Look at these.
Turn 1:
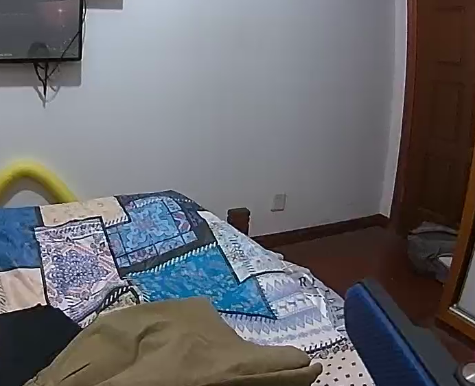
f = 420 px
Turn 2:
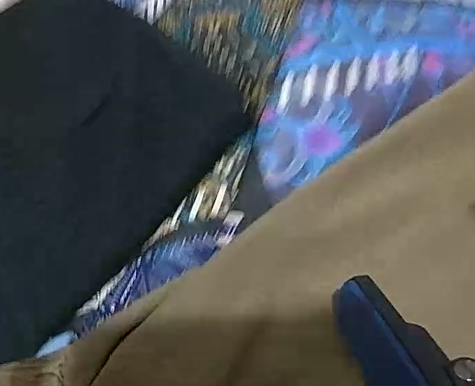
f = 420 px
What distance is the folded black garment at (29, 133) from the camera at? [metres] Roughly 0.24 meters.
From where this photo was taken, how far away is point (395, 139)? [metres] The depth is 0.15 meters.
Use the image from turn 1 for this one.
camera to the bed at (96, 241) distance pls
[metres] Depth: 0.94 meters.
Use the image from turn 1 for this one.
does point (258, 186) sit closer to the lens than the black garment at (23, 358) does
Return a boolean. false
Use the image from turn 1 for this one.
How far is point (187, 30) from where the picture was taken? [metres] 1.75 meters.
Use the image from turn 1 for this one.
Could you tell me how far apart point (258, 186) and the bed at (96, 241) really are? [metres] Approximately 1.32 meters.
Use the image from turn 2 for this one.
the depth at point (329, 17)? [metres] 0.17 meters or so.
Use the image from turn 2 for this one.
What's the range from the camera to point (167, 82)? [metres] About 0.22 meters from the camera.
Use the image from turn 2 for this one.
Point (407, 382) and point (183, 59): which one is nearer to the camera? Point (407, 382) is nearer.
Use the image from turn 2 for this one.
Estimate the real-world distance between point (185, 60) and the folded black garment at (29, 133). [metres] Estimated: 0.11 meters.
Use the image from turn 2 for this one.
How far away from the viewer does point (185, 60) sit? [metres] Roughly 0.22 meters.
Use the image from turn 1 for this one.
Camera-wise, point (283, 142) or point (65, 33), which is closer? Point (65, 33) is closest.
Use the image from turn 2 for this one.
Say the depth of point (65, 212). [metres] 0.21 meters.
